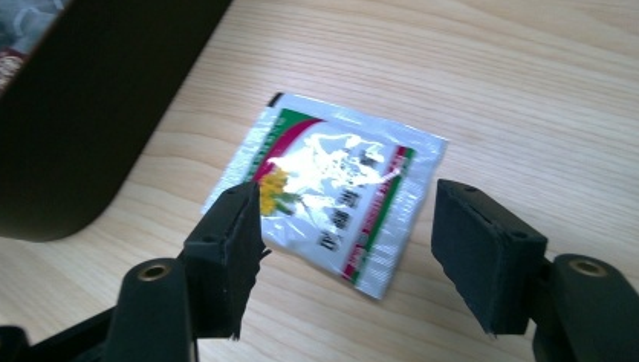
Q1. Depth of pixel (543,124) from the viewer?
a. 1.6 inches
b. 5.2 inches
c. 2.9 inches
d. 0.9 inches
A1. b.

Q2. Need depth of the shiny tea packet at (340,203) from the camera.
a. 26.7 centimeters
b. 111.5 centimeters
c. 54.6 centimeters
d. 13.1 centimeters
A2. d.

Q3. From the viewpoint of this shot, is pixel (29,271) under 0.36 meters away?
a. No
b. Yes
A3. b.

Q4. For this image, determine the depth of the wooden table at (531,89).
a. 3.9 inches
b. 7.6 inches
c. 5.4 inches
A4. c.

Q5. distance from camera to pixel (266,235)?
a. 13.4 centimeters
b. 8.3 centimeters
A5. a.

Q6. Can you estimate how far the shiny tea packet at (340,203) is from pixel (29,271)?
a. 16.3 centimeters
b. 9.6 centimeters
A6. a.

